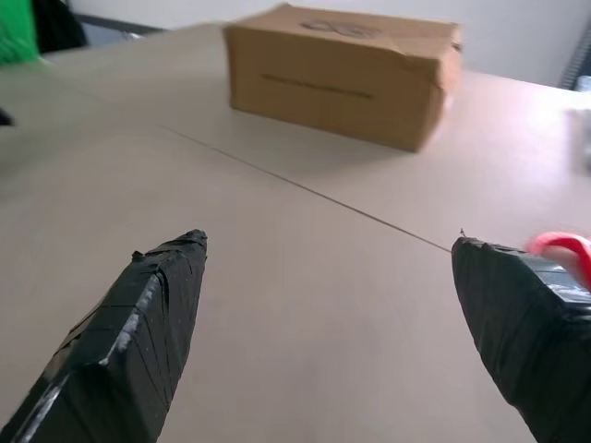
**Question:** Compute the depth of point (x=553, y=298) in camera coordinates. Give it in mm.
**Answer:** 63 millimeters

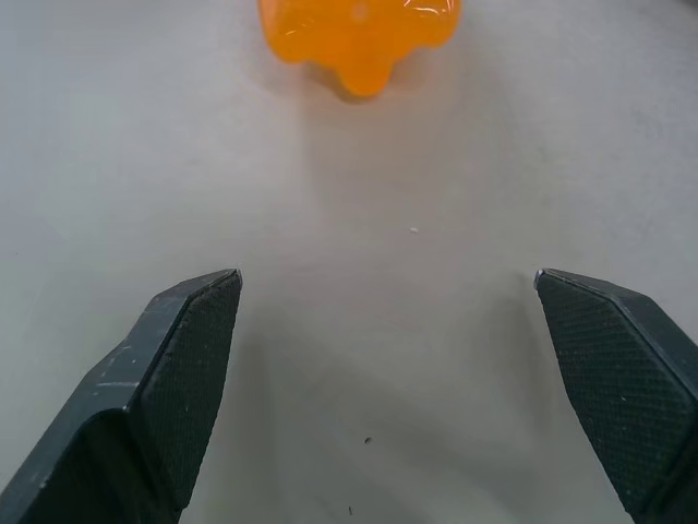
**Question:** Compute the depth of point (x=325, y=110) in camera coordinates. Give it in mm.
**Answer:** 133 millimeters

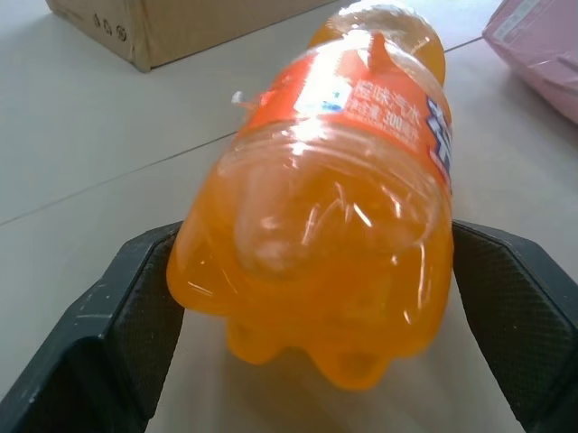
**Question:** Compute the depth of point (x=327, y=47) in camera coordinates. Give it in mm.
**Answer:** 109 millimeters

